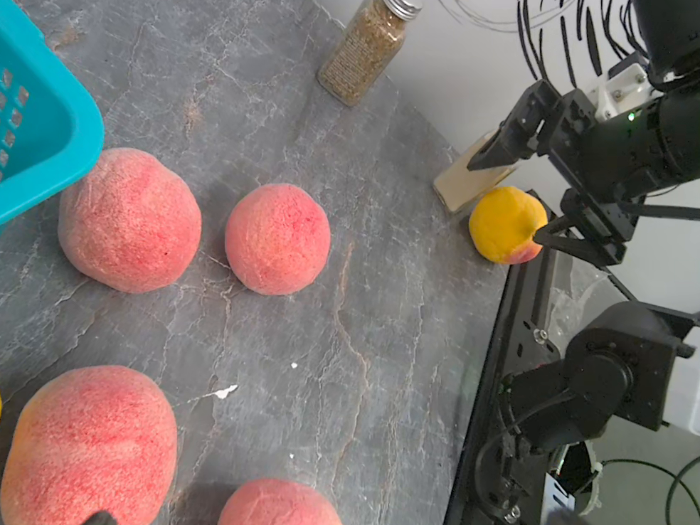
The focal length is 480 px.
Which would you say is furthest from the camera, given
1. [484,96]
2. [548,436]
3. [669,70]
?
[484,96]

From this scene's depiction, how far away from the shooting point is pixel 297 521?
235mm

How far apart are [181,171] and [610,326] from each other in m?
0.336

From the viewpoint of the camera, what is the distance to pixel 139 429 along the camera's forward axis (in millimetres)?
206

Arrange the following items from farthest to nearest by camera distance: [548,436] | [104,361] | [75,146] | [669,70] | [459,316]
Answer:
1. [459,316]
2. [548,436]
3. [669,70]
4. [104,361]
5. [75,146]

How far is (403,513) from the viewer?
346mm

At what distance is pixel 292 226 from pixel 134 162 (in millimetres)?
98

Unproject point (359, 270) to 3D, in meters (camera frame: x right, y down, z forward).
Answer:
(0.007, 0.007, 0.419)

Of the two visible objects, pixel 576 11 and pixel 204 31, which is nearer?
pixel 204 31

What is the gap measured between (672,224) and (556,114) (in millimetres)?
353

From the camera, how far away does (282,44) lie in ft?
1.603

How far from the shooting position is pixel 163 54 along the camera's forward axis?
394 mm

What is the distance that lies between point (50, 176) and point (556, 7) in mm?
527

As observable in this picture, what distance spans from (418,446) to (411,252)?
17.0 centimetres

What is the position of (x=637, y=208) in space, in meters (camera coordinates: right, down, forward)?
(0.221, -0.039, 0.380)

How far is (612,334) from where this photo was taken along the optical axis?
13.88 inches

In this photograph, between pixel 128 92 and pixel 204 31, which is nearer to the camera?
pixel 128 92

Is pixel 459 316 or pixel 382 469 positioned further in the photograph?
pixel 459 316

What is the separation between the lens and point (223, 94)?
1.358 ft

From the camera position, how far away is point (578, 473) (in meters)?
0.466

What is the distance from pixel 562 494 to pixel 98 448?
410 mm

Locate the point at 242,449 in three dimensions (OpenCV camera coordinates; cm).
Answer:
(-6.8, 11.0, 29.8)

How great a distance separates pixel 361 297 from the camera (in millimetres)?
407
